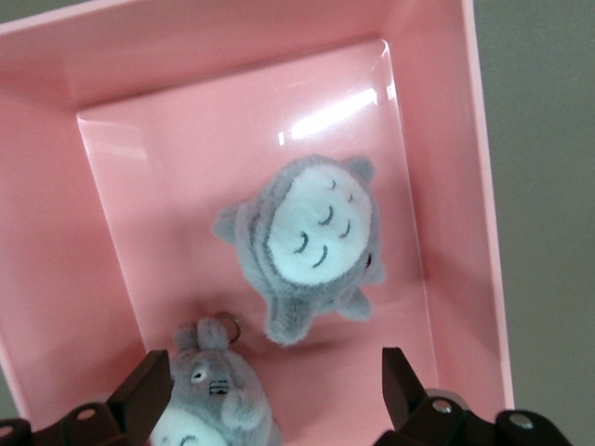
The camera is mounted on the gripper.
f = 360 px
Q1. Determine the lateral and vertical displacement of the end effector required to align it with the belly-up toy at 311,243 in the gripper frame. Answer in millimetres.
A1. 17 millimetres to the right and 48 millimetres up

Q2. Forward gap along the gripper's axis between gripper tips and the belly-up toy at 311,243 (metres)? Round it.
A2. 0.02 metres

